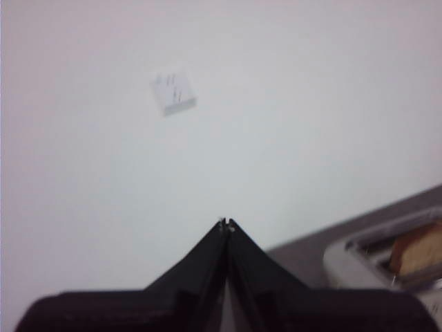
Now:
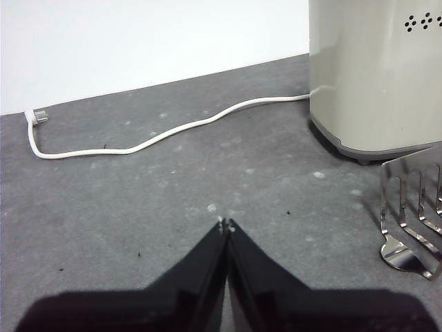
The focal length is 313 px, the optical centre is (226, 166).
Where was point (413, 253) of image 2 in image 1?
out of view
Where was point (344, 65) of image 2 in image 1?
out of view
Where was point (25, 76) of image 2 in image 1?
hidden
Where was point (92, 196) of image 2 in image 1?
out of view
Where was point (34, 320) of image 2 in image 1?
on the gripper
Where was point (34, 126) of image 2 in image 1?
out of view
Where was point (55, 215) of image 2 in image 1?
out of view
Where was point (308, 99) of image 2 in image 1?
hidden
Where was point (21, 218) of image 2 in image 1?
out of view
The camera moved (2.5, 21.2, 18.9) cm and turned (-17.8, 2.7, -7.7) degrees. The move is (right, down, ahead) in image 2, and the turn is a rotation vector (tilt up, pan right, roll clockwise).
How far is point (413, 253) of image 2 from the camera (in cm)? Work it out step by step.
Match in image 1: out of view, so can't triangulate
Estimated depth ≈ 24.5 cm
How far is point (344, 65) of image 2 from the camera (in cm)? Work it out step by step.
Match in image 1: out of view, so can't triangulate
Estimated depth ≈ 30.2 cm
